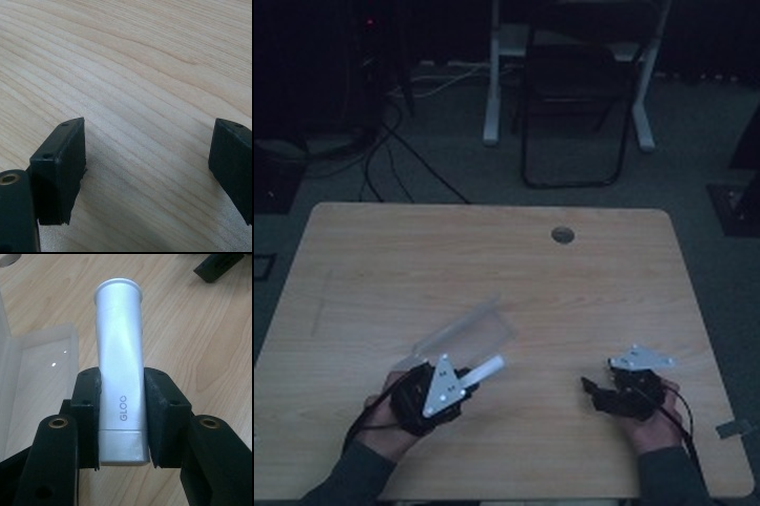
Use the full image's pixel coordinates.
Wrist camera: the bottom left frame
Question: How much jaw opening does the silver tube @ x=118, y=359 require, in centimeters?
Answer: 1.9 cm

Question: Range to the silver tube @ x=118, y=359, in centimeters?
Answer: 10.0 cm

